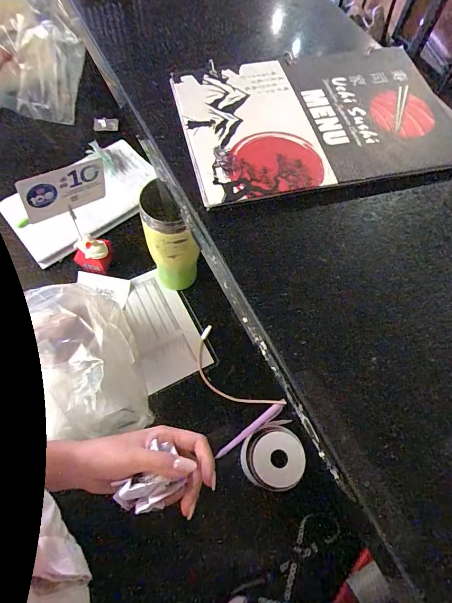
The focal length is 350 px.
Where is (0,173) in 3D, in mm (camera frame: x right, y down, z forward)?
(-551, -314, 867)

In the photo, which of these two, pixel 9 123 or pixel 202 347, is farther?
pixel 9 123

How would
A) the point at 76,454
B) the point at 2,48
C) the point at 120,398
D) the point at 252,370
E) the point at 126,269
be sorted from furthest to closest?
the point at 2,48 → the point at 126,269 → the point at 252,370 → the point at 120,398 → the point at 76,454

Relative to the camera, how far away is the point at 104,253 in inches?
23.21

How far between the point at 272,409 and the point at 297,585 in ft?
0.718

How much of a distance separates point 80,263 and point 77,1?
15.82 inches

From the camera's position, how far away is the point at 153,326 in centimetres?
60.9

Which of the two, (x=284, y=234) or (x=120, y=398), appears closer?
(x=284, y=234)

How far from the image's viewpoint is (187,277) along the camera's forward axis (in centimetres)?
59.7

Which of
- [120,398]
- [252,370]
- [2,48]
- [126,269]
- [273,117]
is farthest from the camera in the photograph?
[2,48]

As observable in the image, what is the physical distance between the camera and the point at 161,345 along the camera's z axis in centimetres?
59.2

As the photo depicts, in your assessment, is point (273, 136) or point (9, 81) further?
point (9, 81)

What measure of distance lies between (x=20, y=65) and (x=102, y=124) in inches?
7.50

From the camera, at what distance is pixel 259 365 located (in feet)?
1.889

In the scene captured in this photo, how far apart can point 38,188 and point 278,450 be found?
1.518 ft

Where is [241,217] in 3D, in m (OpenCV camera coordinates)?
(0.015, -0.083, 0.350)

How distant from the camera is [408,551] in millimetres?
444

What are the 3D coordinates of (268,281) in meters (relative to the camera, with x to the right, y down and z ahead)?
(0.048, -0.022, 0.397)

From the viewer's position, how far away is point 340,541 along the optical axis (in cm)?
47.4

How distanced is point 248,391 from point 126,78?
0.636 meters

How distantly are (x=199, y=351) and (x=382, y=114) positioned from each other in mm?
414

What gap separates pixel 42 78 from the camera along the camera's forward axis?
2.568 ft

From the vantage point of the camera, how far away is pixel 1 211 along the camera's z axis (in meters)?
0.690
